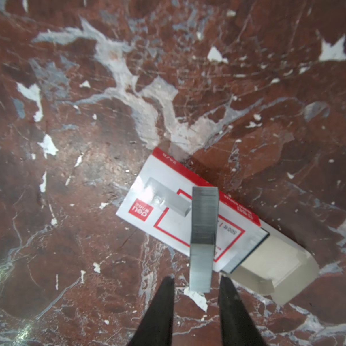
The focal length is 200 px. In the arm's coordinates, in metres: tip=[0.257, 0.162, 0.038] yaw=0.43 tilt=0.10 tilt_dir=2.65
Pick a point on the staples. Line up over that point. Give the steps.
Staples: at (201, 236)
Spot straight below the gripper: (193, 272)
Gap right in the picture ≈ 0.005 m
Gap up in the picture ≈ 0.020 m
Picture right, in the arm's axes = (cos(yaw), sin(yaw)) = (cos(0.43), sin(0.43)) = (0.909, 0.417)
Picture up, in the arm's axes = (-sin(yaw), cos(yaw)) = (-0.417, 0.909)
Move = gap right × picture right + gap up × picture up = 0.005 × (0.909, 0.417) + 0.020 × (-0.417, 0.909) = (-0.004, 0.020) m
Target = tip + move = (0.257, 0.162) + (-0.004, 0.020) = (0.253, 0.182) m
Distance to move = √((-0.004)² + 0.020²) = 0.02040 m
Lined up already (within 0.02 m)? 0.02040 ≥ 0.02, so no
